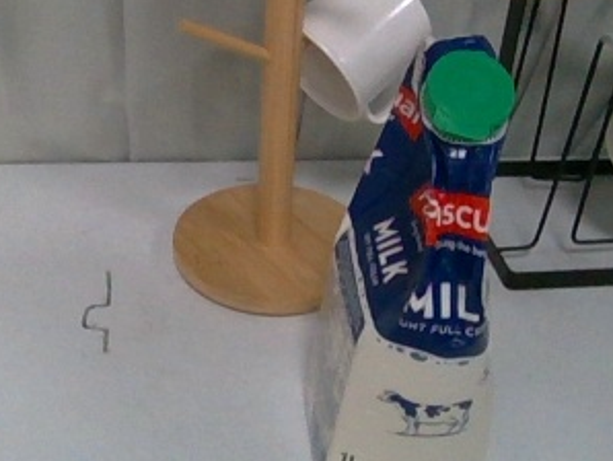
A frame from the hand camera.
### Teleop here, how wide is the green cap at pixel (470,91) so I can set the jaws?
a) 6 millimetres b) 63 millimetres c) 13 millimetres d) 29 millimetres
d) 29 millimetres

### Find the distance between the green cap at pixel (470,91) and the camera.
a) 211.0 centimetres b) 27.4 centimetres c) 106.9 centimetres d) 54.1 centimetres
b) 27.4 centimetres

